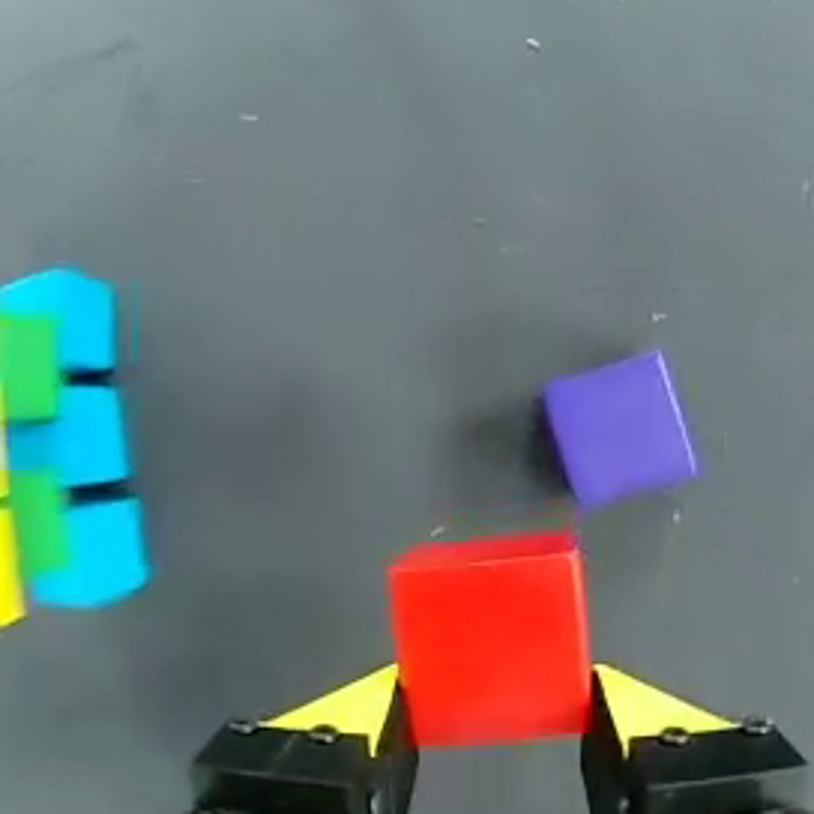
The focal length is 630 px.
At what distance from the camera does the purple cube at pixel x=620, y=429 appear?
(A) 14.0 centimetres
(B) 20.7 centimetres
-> A
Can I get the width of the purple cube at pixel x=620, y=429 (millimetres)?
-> 31 millimetres
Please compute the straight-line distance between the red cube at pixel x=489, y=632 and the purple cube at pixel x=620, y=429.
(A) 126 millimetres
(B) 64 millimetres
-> B
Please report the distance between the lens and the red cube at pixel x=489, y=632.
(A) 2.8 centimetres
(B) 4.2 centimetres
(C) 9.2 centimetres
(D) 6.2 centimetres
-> C
